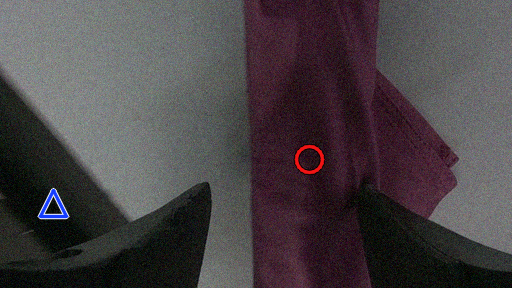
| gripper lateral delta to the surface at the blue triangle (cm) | 11.5 left |
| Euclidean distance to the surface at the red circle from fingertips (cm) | 1.7 |
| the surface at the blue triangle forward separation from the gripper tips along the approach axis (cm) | 0.7 |
